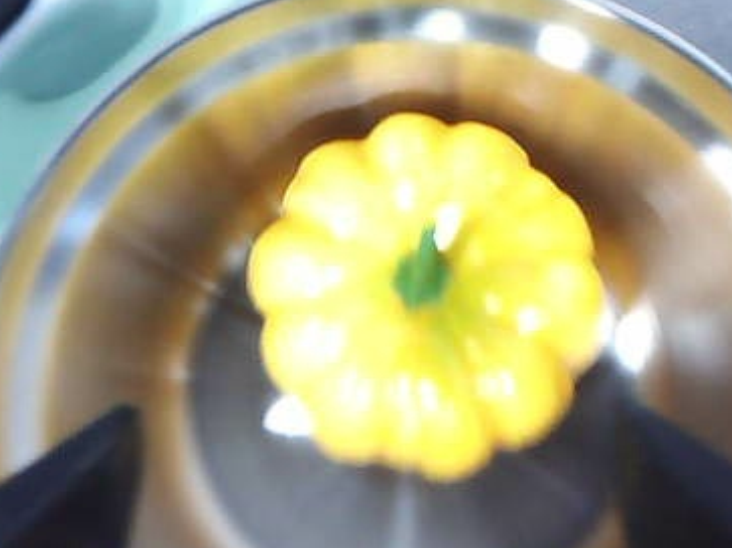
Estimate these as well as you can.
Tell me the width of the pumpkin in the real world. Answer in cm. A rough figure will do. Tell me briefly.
7 centimetres
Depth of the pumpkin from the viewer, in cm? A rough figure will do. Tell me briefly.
The camera is 18 centimetres from the pumpkin.
